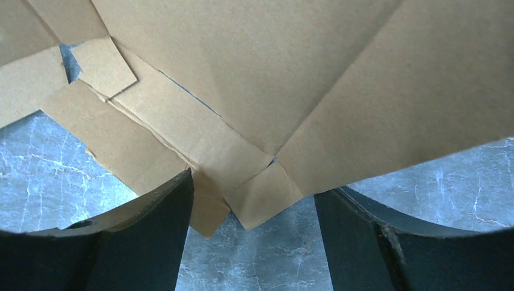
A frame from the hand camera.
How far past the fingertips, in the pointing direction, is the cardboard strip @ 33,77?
5.3 cm
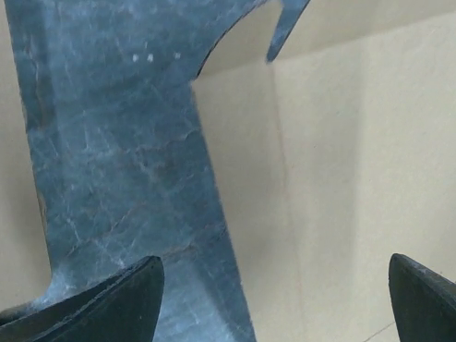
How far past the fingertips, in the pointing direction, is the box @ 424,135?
7.8 cm
